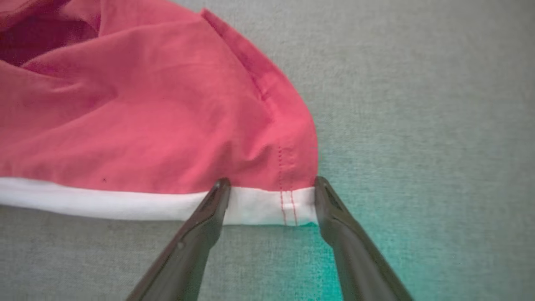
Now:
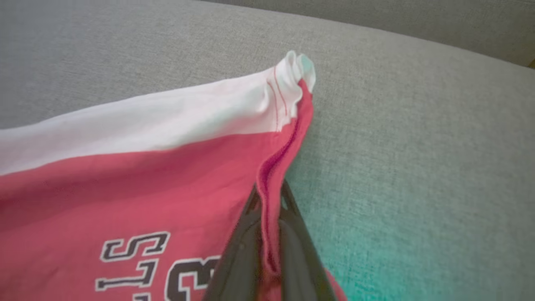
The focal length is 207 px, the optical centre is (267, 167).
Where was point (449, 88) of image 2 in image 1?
out of view
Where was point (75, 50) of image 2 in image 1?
out of view
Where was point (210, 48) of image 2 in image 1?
out of view
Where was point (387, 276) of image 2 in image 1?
out of view
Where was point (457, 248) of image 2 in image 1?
out of view
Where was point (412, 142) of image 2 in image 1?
out of view
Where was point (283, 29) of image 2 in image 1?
out of view
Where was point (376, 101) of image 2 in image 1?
out of view
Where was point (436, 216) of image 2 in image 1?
out of view
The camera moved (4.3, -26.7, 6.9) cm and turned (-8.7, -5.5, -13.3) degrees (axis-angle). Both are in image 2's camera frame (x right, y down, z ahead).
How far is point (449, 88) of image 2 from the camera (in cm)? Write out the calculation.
In image 1: out of view, so can't triangulate
Depth ≈ 11.9 cm
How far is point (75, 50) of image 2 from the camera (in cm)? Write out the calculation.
In image 1: out of view, so can't triangulate
Depth ≈ 14.7 cm
